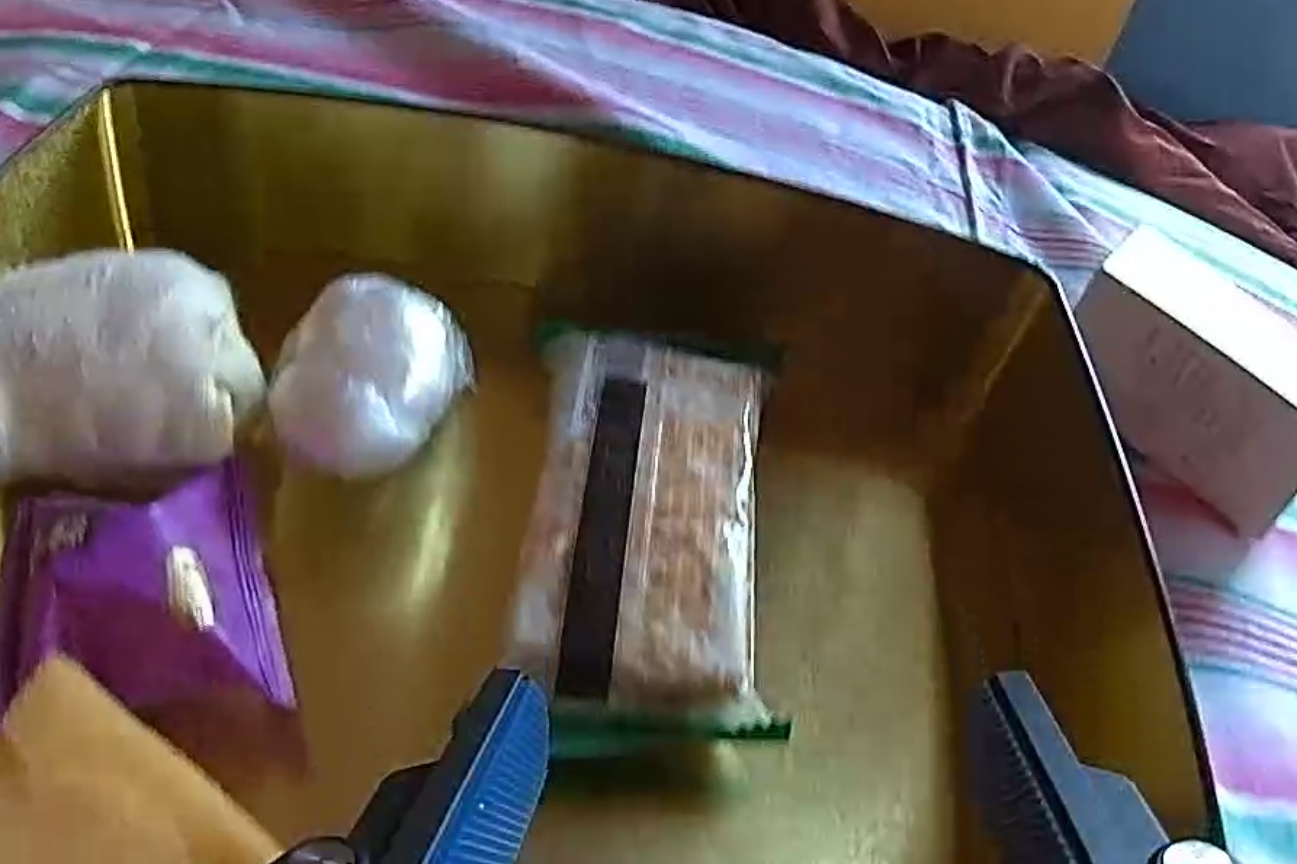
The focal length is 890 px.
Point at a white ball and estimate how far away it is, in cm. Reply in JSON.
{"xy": [371, 372], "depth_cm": 16.6}
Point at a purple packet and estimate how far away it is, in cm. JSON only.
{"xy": [138, 583], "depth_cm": 12.3}
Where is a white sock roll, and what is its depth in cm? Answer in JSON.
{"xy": [95, 365], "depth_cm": 14.4}
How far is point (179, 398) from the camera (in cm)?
15.3
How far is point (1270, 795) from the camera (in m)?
0.200
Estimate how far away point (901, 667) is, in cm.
19.9
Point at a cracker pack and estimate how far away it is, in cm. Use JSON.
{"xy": [647, 524], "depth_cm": 17.6}
